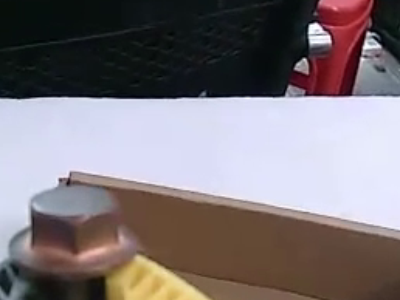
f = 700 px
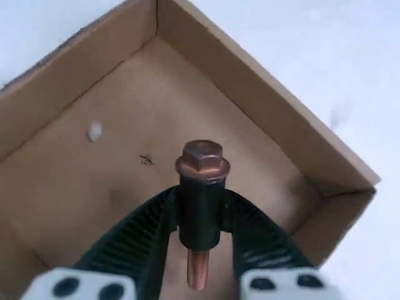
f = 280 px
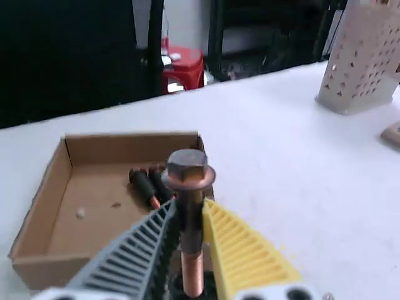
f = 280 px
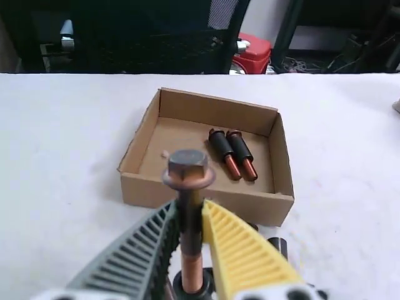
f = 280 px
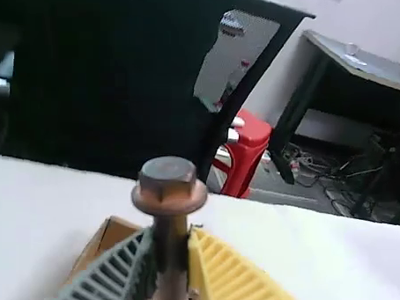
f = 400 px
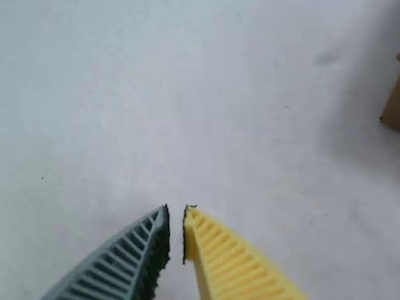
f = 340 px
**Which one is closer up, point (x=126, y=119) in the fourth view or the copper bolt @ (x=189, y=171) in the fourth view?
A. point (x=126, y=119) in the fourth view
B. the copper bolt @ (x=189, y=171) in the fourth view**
B

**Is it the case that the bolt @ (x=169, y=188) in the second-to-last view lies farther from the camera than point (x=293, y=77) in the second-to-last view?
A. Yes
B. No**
B

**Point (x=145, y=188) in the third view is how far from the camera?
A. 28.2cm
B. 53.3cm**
A

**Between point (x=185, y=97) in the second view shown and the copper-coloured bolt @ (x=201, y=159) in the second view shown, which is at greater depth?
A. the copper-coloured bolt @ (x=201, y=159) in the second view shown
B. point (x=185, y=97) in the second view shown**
B

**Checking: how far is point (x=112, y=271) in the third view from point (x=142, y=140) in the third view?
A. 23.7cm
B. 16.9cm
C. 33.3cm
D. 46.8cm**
A

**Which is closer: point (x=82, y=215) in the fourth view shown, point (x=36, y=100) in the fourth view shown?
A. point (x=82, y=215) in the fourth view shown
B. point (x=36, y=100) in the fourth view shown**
A

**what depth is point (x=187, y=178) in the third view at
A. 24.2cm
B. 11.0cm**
B

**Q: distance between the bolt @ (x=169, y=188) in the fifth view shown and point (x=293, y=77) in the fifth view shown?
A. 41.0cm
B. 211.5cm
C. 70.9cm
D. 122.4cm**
B

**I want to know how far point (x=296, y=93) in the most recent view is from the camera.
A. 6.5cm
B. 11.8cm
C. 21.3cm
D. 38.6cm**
C

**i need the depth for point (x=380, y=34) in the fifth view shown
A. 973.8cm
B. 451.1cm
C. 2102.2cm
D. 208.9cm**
D

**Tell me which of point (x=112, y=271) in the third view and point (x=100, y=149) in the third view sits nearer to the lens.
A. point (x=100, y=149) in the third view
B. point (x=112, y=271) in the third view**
B

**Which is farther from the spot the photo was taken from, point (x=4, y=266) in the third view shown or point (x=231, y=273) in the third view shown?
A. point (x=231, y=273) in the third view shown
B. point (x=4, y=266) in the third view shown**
B

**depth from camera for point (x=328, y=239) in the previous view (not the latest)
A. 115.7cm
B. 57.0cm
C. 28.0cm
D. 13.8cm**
B

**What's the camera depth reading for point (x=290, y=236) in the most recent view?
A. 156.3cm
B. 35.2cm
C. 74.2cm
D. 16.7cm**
D

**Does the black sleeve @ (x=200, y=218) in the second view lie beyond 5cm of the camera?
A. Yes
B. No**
A

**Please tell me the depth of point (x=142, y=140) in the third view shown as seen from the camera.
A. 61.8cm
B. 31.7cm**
B

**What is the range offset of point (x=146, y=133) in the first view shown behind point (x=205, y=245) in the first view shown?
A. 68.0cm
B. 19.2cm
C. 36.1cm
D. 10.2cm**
D

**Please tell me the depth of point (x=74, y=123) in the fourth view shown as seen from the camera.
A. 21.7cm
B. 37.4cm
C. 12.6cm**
B

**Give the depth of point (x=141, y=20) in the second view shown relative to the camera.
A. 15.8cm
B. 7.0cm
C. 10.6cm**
A

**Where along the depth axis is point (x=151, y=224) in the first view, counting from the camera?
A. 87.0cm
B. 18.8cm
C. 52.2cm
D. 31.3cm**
D

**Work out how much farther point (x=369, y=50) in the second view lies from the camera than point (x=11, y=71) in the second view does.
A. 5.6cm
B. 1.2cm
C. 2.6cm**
C

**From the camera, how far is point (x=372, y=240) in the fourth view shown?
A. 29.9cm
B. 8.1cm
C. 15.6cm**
A

